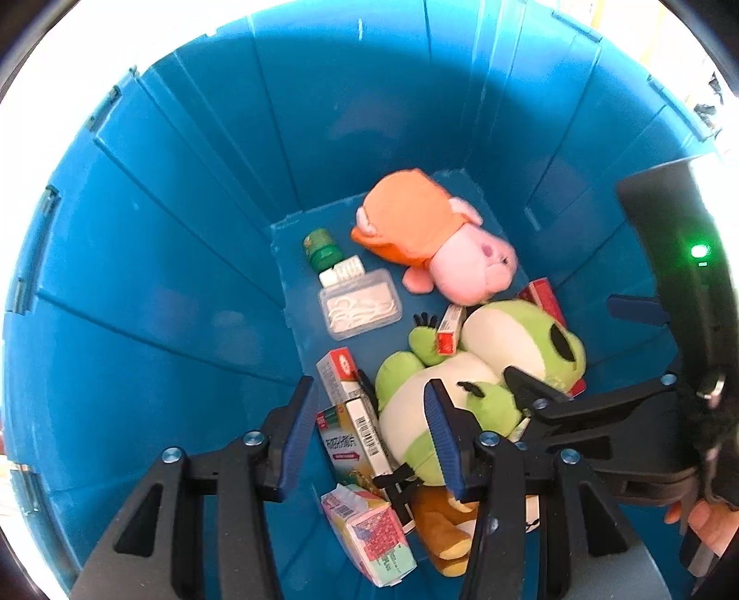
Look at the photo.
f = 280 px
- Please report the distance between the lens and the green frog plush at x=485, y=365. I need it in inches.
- 8.7 in
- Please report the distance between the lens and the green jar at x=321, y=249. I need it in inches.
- 11.9 in
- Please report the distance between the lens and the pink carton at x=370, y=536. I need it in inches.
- 6.9 in
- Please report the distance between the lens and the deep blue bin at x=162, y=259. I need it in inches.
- 5.4 in
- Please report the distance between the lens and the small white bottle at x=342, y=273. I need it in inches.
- 11.9 in
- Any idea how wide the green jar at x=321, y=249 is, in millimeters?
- 36 mm
